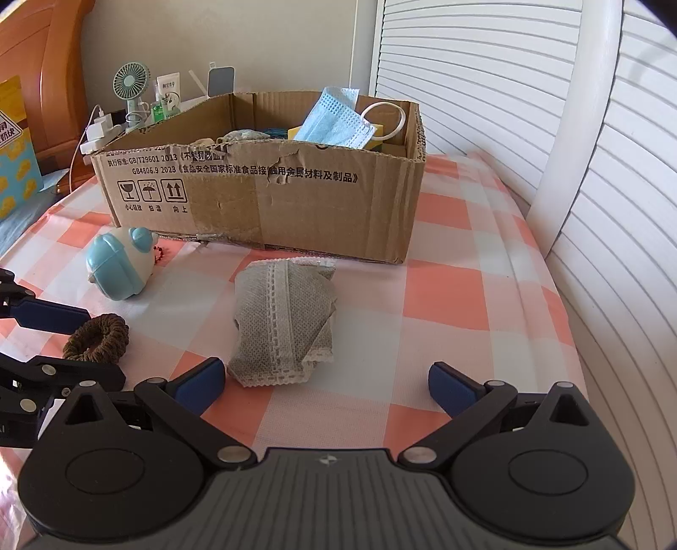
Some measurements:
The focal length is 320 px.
How wide do my fingers need to spread to hold the grey pouch, in cm? Format: JSON
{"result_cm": 4.8}

closer one? the cardboard box located at x=299, y=195 / the grey pouch
Format: JSON
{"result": "grey pouch"}

